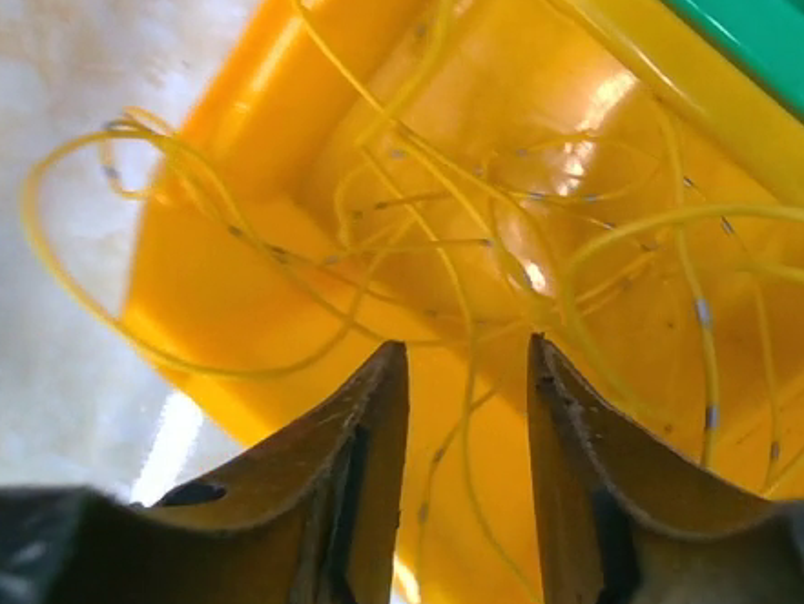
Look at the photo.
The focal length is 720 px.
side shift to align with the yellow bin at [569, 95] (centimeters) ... 2.6 to the right
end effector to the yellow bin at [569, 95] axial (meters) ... 0.075
